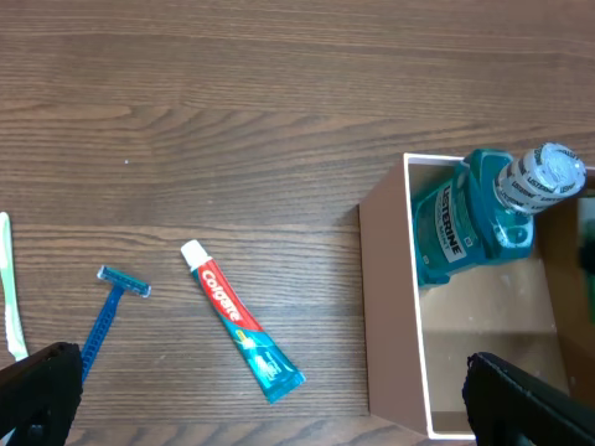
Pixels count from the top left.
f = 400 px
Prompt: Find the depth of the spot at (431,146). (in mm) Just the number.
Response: 422

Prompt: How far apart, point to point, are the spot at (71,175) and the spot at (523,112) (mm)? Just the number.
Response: 471

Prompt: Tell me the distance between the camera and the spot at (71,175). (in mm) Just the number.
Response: 346

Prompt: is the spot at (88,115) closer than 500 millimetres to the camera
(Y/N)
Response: Y

